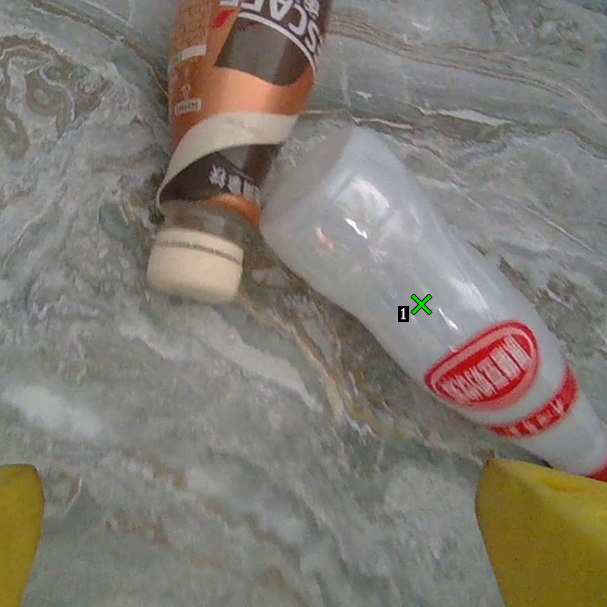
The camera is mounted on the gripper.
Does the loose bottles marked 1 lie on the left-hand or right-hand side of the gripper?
right
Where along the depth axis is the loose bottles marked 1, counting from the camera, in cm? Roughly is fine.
17
